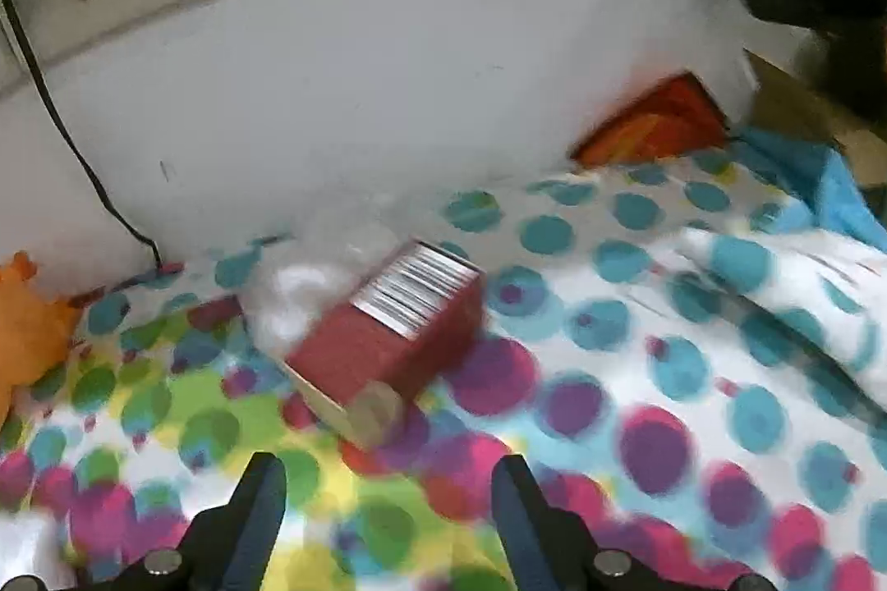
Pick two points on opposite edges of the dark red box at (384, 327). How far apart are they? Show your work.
Actual size ≈ 3.7 cm
Edges: (349, 293), (434, 376)
Apparent size = √((434 - 349)² + (376 - 293)²) = 119 px
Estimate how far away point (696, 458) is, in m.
0.13
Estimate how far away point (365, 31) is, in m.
0.17
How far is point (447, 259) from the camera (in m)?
0.16
